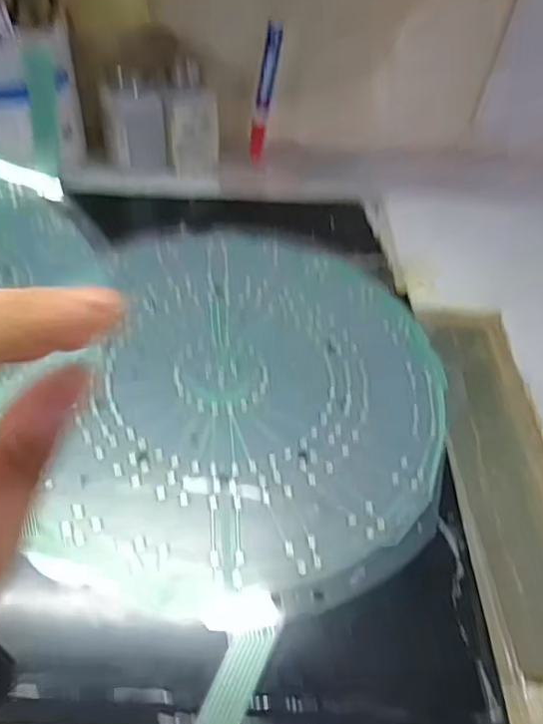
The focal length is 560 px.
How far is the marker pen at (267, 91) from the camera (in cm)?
55.9
